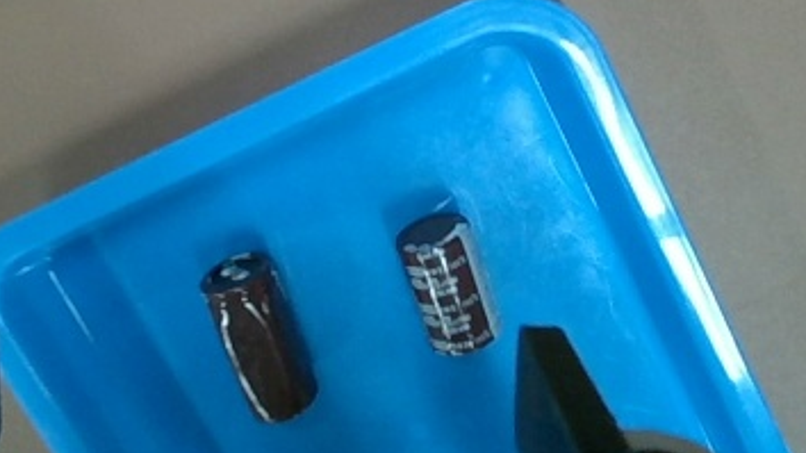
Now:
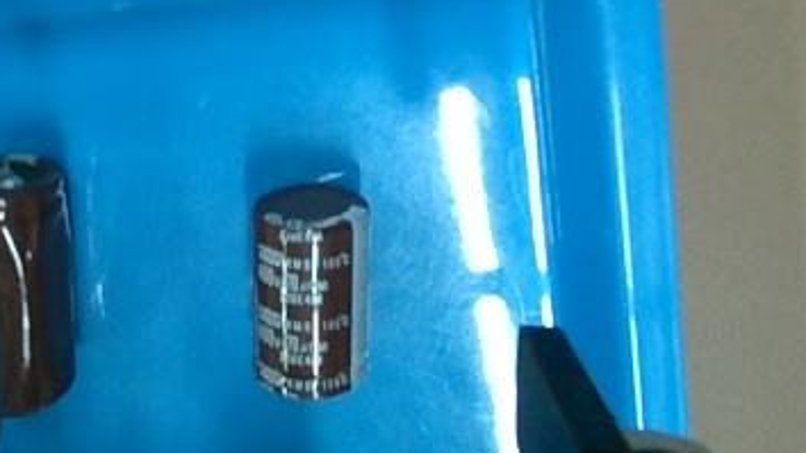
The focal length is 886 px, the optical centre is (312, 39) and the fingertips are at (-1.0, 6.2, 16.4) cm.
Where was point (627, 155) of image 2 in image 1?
[616, 146]
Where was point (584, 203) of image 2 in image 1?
[602, 179]
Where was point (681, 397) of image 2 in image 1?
[706, 281]
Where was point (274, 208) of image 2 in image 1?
[408, 240]
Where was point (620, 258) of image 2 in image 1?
[637, 207]
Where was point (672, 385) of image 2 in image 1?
[698, 277]
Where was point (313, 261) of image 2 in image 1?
[444, 266]
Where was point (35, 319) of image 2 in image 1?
[283, 354]
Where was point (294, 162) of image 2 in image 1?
[413, 205]
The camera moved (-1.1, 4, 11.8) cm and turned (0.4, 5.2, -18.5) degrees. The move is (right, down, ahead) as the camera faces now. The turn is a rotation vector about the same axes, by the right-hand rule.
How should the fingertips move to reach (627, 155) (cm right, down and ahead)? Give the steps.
In image 1: (616, 146)
Lens distortion: small
Without the rotation = (616, 146) rotated by (-0.4, -5.2, 18.5) degrees = (481, 226)
Disparity in x = 481 - 627 = -146 px
Pixels from centre = 481 - 312 = 169 px
Depth = (focal length × move right - pixels from centre × move ahead) / disparity = (886 × (-1.1) - 169 × 11.8) / (-146) = (-974.6 - 1994.2) / (-146) = -2968.8 / (-146) = 20.3 cm
Right of the camera = (x - centre x) × depth / focal length = (627 - 312) × 20.3 / 886 = 7.2 cm
Down from the camera = (y - centre y) × depth / focal length = (155 - 39) × 20.3 / 886 = 2.7 cm
Offset = (right, down, depth) - fingertips = (7.2, 2.7, 20.3) - (-1.0, 6.2, 16.4) = (8.2, -3.5, 3.9) cm
Would closing now pinch that exact spot? no
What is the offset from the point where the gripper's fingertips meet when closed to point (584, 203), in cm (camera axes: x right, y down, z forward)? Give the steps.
In image 1: (602, 179)
Lens distortion: small
Without the rotation = (602, 179) rotated by (-0.4, -5.2, 18.5) degrees = (459, 252)
Disparity in x = 459 - 584 = -125 px
Pixels from centre = 459 - 312 = 147 px
Depth = (focal length × move right - pixels from centre × move ahead) / disparity = (886 × (-1.1) - 147 × 11.8) / (-125) = (-974.6 - 1734.6) / (-125) = -2709.2 / (-125) = 21.7 cm
Right of the camera = (x - centre x) × depth / focal length = (584 - 312) × 21.7 / 886 = 6.7 cm
Down from the camera = (y - centre y) × depth / focal length = (203 - 39) × 21.7 / 886 = 4.0 cm
Offset = (right, down, depth) - fingertips = (6.7, 4.0, 21.7) - (-1.0, 6.2, 16.4) = (7.7, -2.2, 5.3) cm
Would closing now pinch that exact spot? no
